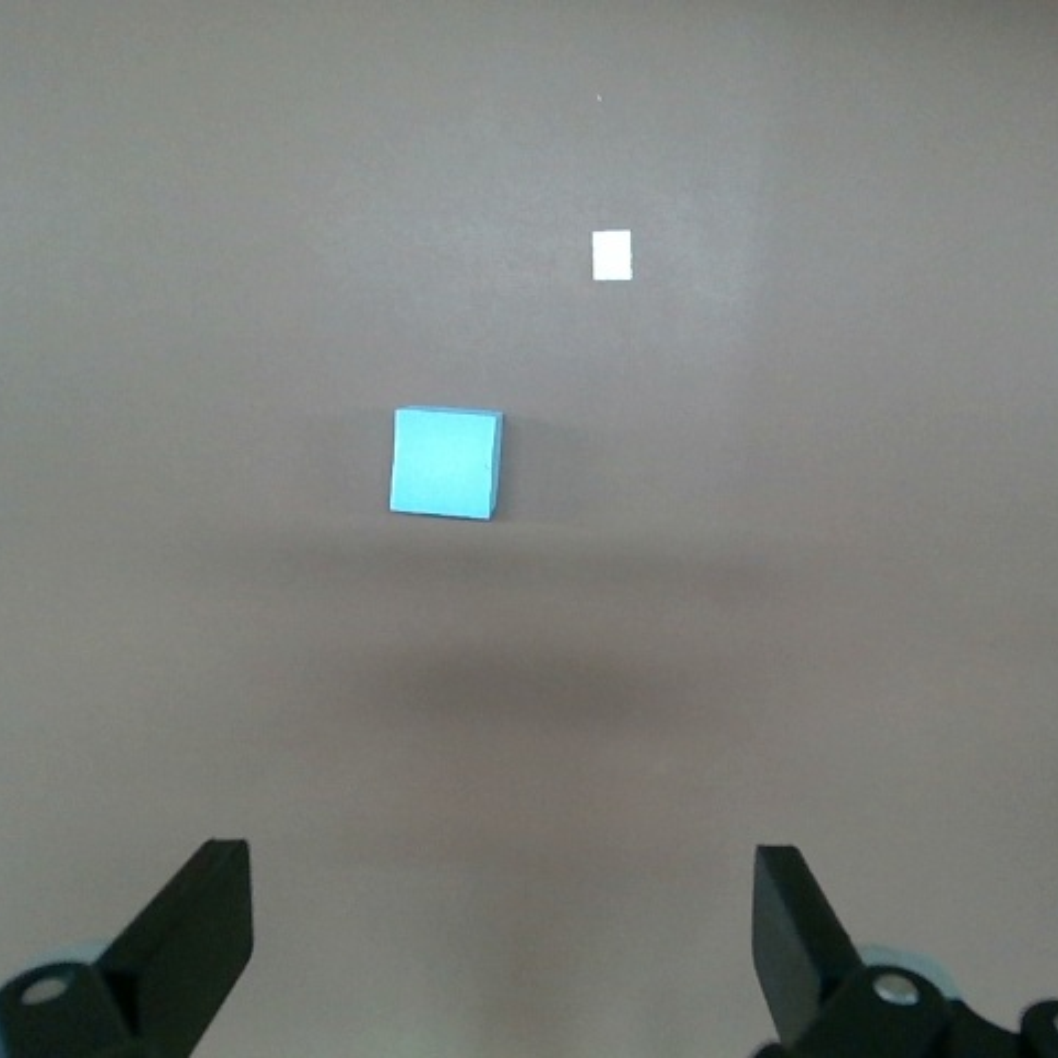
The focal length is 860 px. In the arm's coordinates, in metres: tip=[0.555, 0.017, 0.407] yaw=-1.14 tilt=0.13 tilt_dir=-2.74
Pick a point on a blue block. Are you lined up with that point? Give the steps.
Blue block: pixel (448, 446)
Spot straight below the gripper: (546, 497)
Gap right in the image ≈ -0.057 m
Gap up in the image ≈ 0.042 m
Image right, in the arm's axes = (cos(yaw), sin(yaw)) = (cos(-1.14), sin(-1.14)) = (0.418, -0.909)
Image up, in the arm's axes = (-sin(yaw), cos(yaw)) = (0.909, 0.418)
Move = gap right × image right + gap up × image up = -0.057 × (0.418, -0.909) + 0.042 × (0.909, 0.418) = (0.014, 0.069) m
Target = tip + move = (0.555, 0.017) + (0.014, 0.069) = (0.569, 0.086) m
Distance to move = √(0.014² + 0.069²) = 0.070 m
Lined up (within 0.02 m)? 0.070 ≥ 0.02, so no
